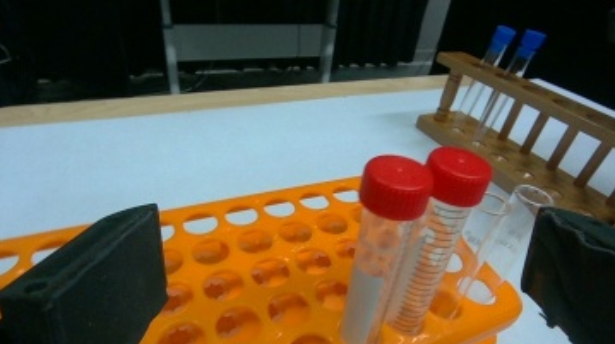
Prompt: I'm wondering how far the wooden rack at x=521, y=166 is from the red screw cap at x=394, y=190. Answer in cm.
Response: Just about 31.5 centimeters.

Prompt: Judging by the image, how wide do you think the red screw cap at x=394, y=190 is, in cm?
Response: That'd be about 1.9 centimeters.

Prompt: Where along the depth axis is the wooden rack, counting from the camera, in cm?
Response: It's roughly 35.6 centimeters from the lens.

